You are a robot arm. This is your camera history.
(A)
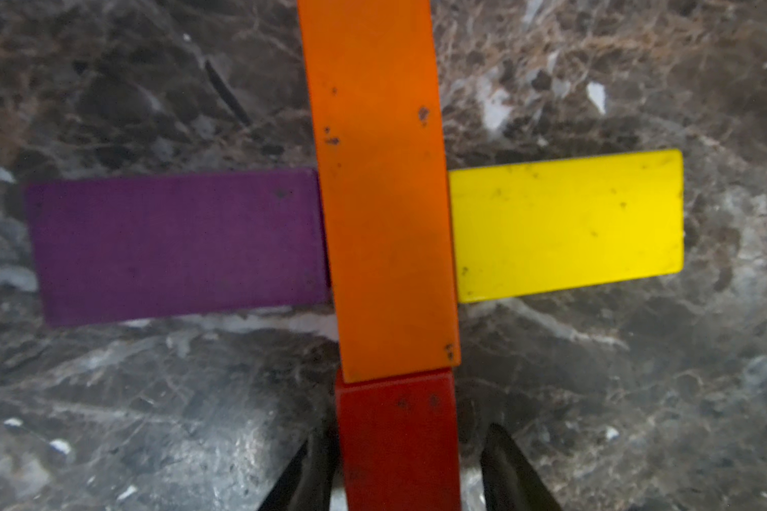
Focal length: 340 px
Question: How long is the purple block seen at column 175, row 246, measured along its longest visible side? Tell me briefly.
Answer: It's about 0.059 meters long.

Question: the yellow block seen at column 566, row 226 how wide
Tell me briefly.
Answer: Probably around 0.030 meters.

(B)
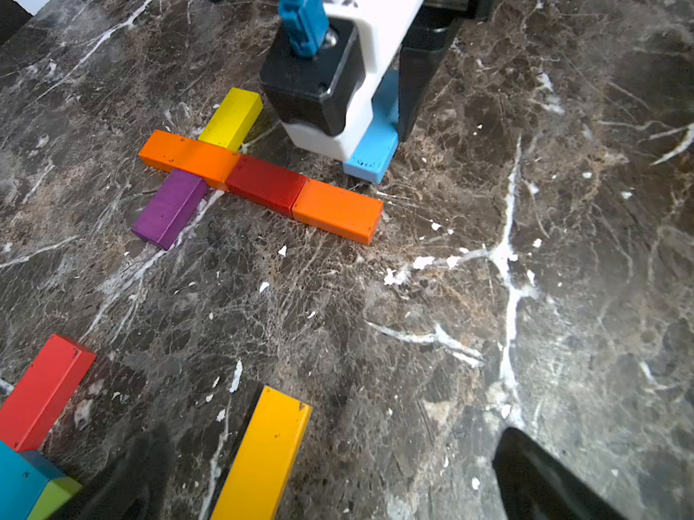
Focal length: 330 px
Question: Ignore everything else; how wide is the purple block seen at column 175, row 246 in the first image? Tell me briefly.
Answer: Maybe 0.028 meters.

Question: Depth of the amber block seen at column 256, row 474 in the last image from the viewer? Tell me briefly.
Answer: That's 0.176 meters.

